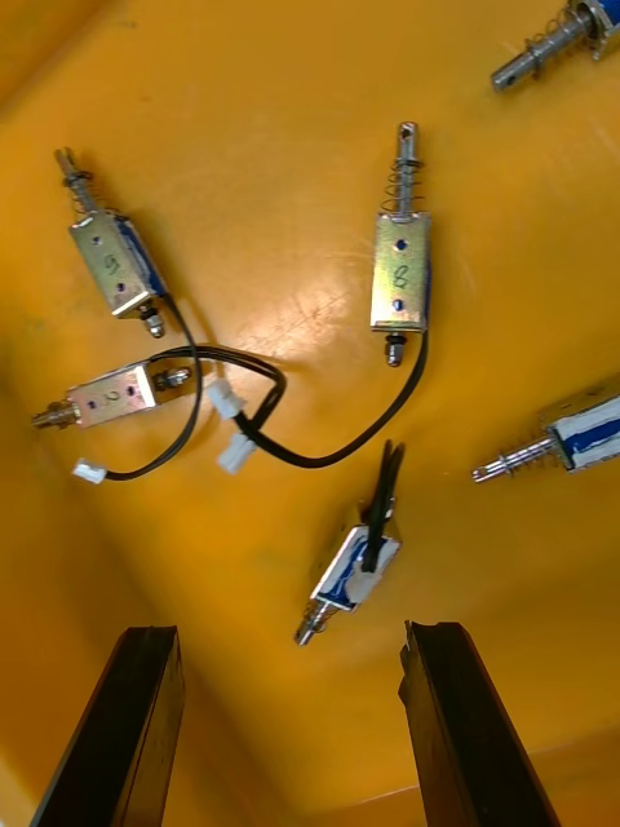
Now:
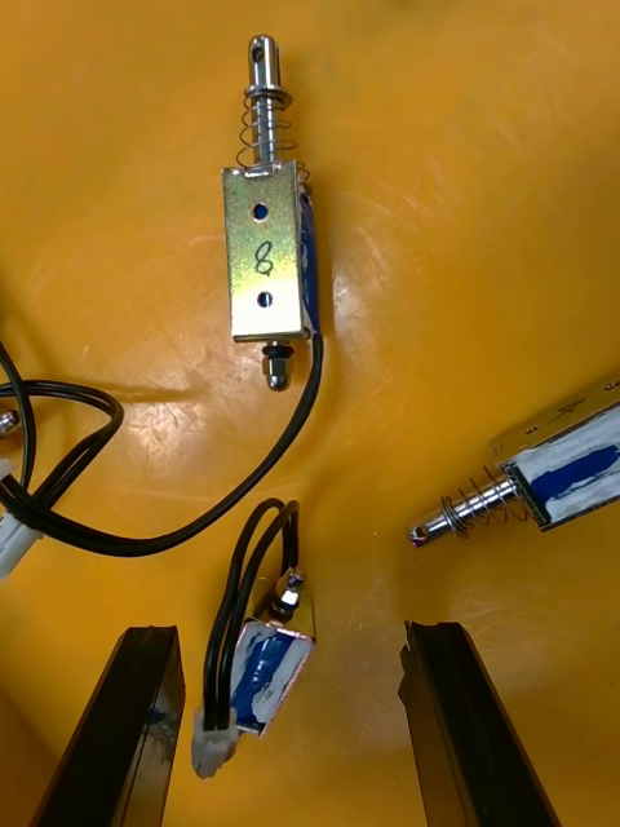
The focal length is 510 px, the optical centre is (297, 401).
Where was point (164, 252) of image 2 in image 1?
[313, 261]
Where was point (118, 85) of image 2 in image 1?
[291, 138]
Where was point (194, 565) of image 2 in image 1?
[308, 489]
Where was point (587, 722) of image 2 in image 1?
[582, 612]
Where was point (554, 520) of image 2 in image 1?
[577, 466]
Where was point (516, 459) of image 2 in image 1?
[555, 424]
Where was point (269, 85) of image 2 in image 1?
[411, 157]
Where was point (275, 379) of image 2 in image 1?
[393, 359]
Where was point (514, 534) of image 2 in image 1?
[545, 478]
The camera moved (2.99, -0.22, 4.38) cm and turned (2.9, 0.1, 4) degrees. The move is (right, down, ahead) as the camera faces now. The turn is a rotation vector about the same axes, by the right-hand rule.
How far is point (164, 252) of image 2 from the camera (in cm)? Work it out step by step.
Match in image 1: (313, 261)
Lens distortion: small
Corrected for the turn = (313, 261) rotated by (-2.9, -0.1, -4) degrees = (303, 288)
Parallax in x = 303 − 164 = 139 px
Pixels from centre = 303 − 297 = 6 px
Depth = (focal length × move right − pixels from centre × move ahead) ÷ parallax = (510 × 2.99 − 6 × 4.38) ÷ 139 = (1524.9 − 26.28) ÷ 139 = 1498.62 ÷ 139 = 10.8 cm
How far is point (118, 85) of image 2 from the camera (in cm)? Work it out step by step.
Match in image 1: (291, 138)
Lens distortion: small
Corrected for the turn = (291, 138) rotated by (-2.9, -0.1, -4) degrees = (273, 171)
Parallax in x = 273 − 118 = 155 px
Pixels from centre = 273 − 297 = -24 px
Depth = (focal length × move right − pixels from centre × move ahead) ÷ parallax = (510 × 2.99 − (-24) × 4.38) ÷ 155 = (1524.9 − (-105.12)) ÷ 155 = 1630.02 ÷ 155 = 10.5 cm
